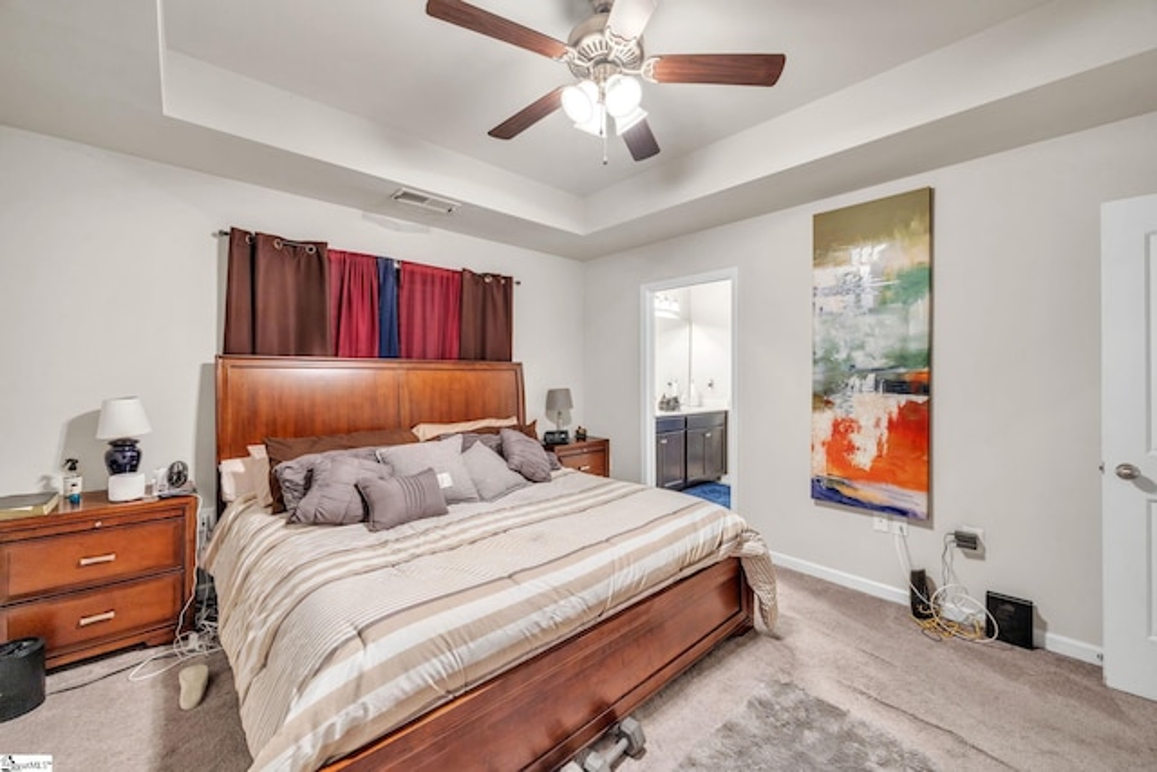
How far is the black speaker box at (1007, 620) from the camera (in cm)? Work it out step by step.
Edge pixels: (987, 591), (1032, 649)
True size ≈ 37.6 cm
Size in pixels = √((1032 - 987)² + (649 - 591)²) = 73 px
Focal length ≈ 470 px
Depth = focal length × true size / size in pixels = 470 × 37.6 / 73 = 242.1 cm
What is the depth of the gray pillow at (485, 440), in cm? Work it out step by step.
Edge pixels: (462, 443), (501, 444)
True size ≈ 26.3 cm
Size in pixels = √((501 - 462)² + (444 - 443)²) = 39 px
Depth = focal length × true size / size in pixels = 470 × 26.3 / 39 = 316.9 cm
